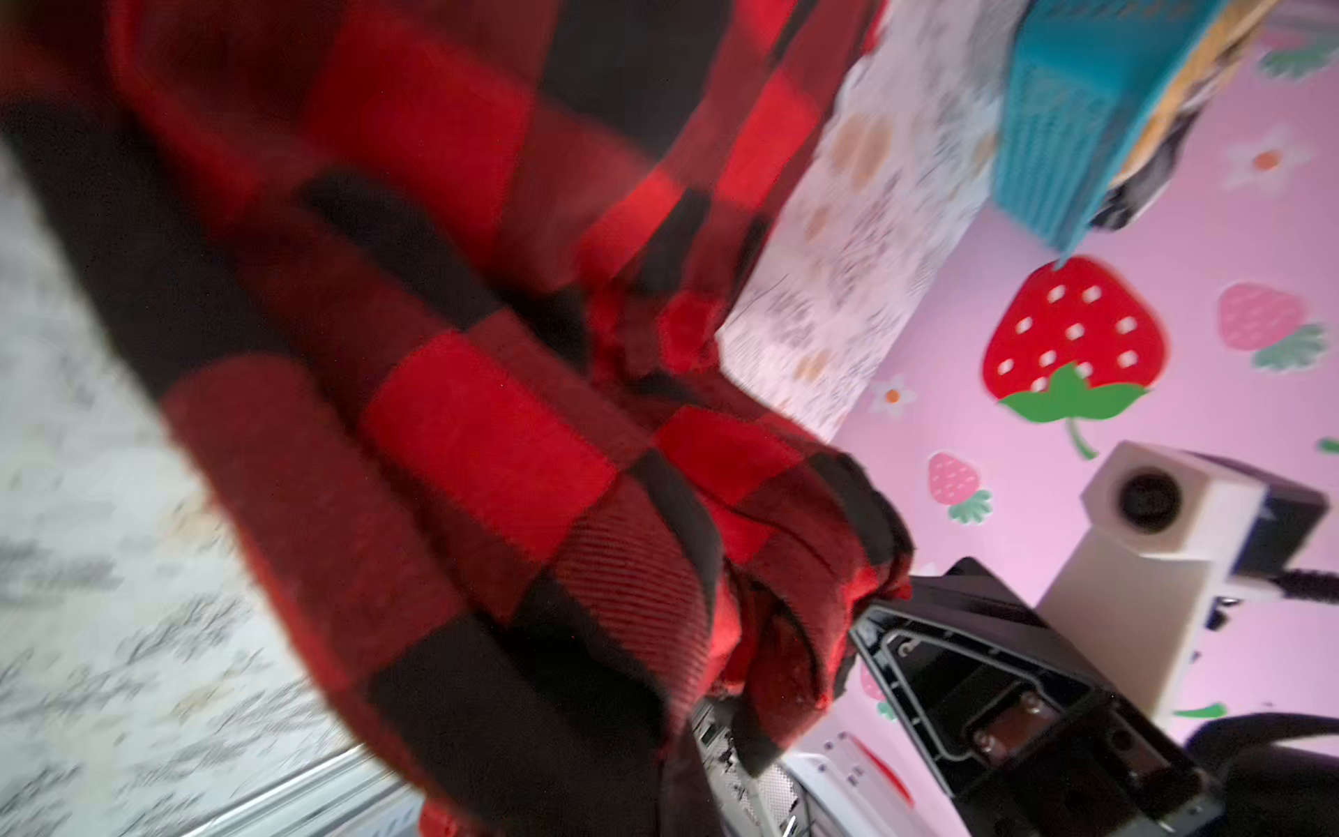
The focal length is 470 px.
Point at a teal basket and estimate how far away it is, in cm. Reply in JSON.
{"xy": [1099, 54], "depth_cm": 29.8}
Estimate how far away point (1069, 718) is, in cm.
14.7
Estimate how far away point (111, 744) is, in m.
0.143
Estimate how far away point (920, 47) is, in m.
0.260
